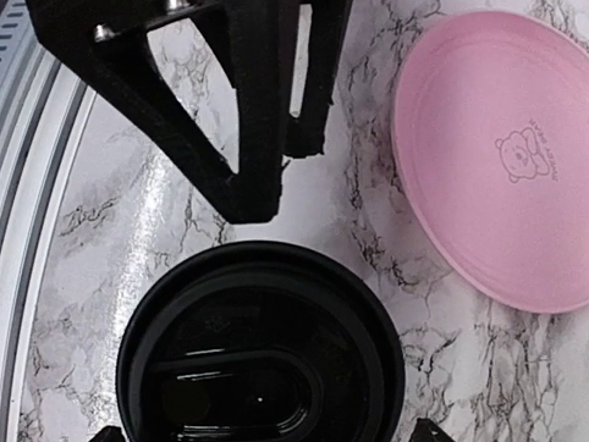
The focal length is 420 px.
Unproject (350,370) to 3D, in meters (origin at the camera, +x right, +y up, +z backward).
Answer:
(0.016, -0.043, -0.115)

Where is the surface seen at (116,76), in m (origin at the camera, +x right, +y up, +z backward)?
(-0.042, 0.035, -0.091)

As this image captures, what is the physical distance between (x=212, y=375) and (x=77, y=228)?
0.169m

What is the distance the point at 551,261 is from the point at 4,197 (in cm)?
36.1

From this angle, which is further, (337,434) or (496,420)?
(496,420)

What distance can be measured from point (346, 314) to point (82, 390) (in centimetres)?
18.7

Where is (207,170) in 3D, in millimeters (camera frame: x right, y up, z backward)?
(-23, 13, -109)

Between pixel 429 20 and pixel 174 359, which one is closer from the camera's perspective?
pixel 174 359

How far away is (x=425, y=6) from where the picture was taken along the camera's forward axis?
27.2 centimetres

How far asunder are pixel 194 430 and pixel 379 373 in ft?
0.181

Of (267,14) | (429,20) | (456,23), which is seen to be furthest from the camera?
(429,20)

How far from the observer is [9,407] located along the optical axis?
210 mm

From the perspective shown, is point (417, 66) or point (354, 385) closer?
point (354, 385)

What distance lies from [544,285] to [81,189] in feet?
0.959

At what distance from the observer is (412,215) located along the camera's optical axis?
24.2cm

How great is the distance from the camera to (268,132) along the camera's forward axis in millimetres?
97

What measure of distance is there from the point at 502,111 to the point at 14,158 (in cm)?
33.0

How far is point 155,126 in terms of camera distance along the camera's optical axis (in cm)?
10.1

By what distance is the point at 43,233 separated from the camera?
0.761 feet

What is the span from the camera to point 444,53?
0.251 metres

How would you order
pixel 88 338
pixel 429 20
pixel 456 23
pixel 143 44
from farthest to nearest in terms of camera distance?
pixel 429 20
pixel 456 23
pixel 88 338
pixel 143 44

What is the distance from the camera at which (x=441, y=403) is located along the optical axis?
0.223 m

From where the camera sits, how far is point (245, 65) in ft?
0.274
